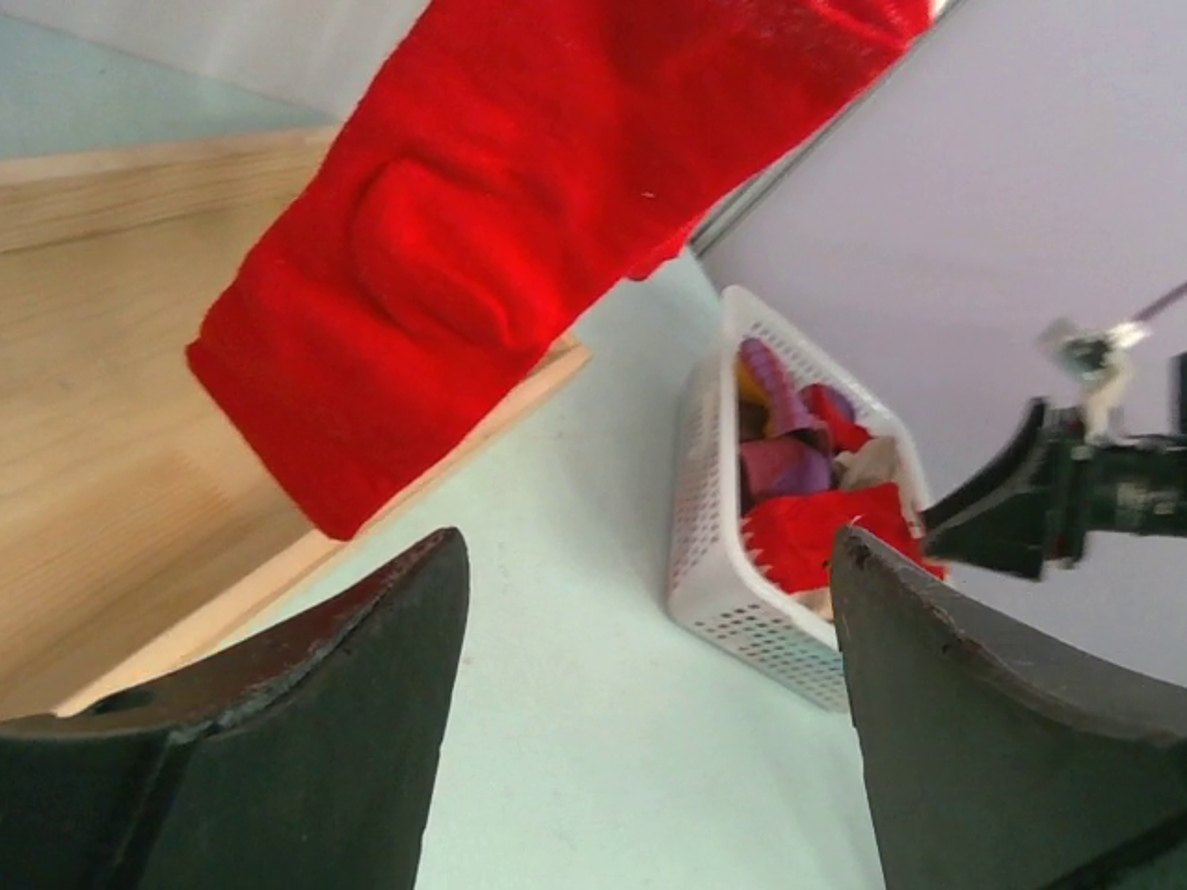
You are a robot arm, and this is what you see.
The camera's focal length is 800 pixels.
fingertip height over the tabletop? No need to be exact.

about 28cm

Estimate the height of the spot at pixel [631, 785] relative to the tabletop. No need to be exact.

about 0cm

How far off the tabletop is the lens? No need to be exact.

about 37cm

